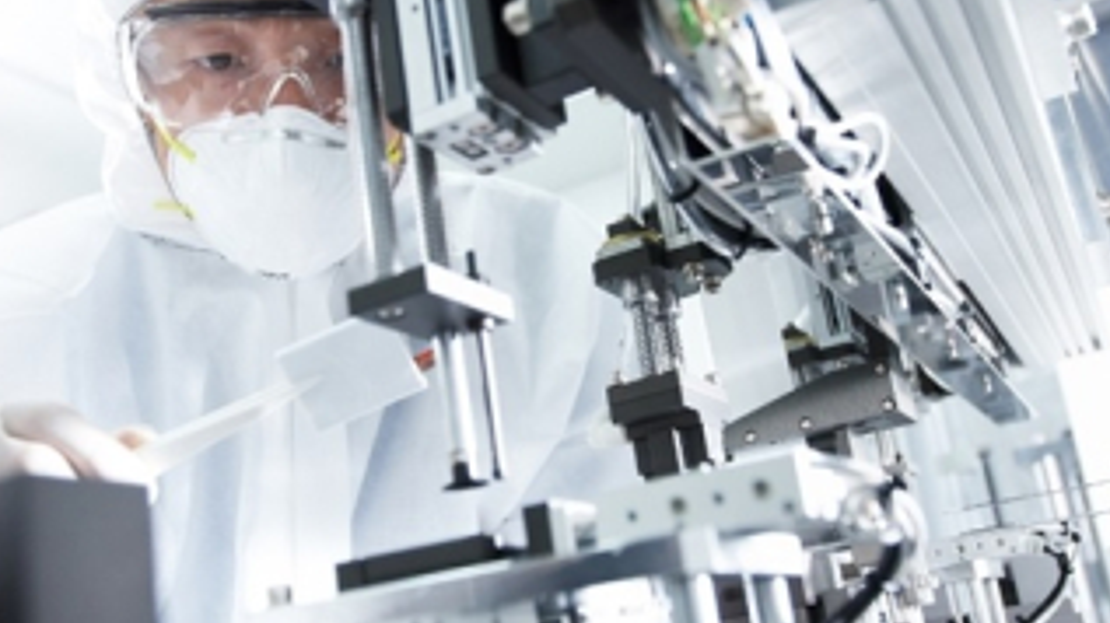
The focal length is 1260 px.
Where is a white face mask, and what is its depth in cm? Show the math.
Pixel: (271, 190)
Edges: (169, 145), (362, 232)
Size in the image = √((362 − 169)² + (232 − 145)²) = 212 px
True size ≈ 13.7 cm
Depth = focal length × true size / size in the image = 1260 × 13.7 / 212 = 81.4 cm
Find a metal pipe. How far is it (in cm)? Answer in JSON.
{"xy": [365, 124], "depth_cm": 48.0}
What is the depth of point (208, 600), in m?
0.90
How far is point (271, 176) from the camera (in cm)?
80.5
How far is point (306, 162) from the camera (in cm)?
80.6
